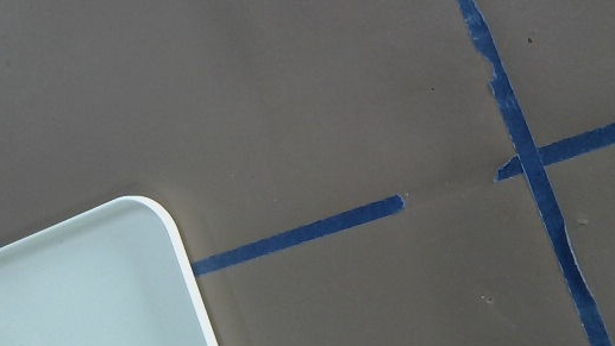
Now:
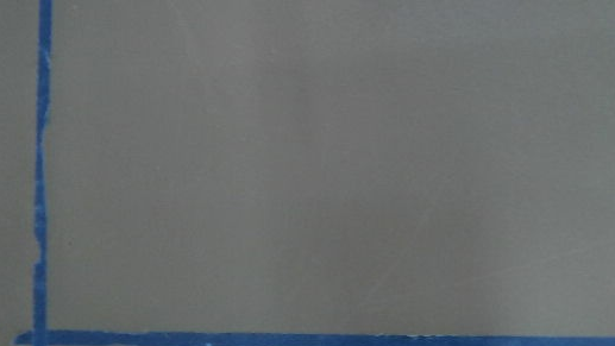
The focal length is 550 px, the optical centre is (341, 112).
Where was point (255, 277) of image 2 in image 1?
out of view
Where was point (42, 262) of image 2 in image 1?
[499, 76]
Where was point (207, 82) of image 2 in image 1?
out of view
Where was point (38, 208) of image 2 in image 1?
[470, 19]
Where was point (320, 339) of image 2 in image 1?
out of view
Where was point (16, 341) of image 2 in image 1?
[500, 176]
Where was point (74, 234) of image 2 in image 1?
[532, 27]
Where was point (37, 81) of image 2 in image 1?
out of view
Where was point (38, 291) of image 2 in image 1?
[508, 110]
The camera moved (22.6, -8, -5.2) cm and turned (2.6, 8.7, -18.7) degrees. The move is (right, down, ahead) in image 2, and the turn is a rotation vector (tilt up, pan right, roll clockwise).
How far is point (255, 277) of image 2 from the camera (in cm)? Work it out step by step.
In image 1: out of view, so can't triangulate
Depth by eye ≈ 31.6 cm
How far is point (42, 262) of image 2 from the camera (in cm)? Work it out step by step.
In image 1: (499, 76)
Lens distortion: small
Corrected for the turn = (499, 76) rotated by (-2.6, -8.7, 18.7) degrees = (412, 139)
Parallax in x = 412 − 42 = 370 px
Pixels from centre = 412 − 341 = 71 px
Depth = (focal length × move right − pixels from centre × move ahead) / parallax = (550 × 22.6 − 71 × (-5.2)) / 370 = (12430 − (-369.2)) / 370 = 12799.2 / 370 = 34.6 cm
